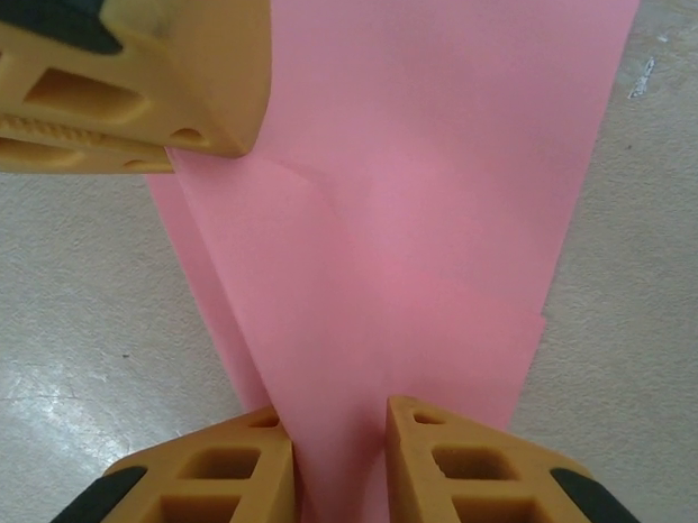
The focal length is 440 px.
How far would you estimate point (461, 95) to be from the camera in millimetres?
106

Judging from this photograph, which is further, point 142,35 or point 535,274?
point 535,274

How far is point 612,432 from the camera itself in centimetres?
10.0

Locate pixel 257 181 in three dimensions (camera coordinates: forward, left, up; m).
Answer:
(0.098, 0.020, 0.018)

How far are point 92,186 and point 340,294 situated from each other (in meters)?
0.062

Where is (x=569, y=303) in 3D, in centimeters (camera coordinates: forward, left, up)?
(10.3, -5.1, -1.0)

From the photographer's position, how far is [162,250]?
0.100 metres

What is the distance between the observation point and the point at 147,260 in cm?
10.0

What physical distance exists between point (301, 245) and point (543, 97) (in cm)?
6.9

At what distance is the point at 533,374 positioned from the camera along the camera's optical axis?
100 millimetres

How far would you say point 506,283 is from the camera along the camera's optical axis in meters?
0.102

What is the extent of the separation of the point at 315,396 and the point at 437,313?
0.033m

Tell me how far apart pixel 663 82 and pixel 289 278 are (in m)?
0.104

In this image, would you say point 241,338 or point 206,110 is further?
point 241,338

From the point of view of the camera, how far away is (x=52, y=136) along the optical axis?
51 millimetres

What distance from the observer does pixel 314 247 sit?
0.318ft

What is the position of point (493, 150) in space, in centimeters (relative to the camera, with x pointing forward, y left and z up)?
(10.5, -3.4, 2.6)

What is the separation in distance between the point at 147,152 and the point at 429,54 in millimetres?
74

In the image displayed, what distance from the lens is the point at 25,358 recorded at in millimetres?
96

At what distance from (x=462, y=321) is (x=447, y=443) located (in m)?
0.034

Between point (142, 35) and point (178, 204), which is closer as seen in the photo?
point (142, 35)
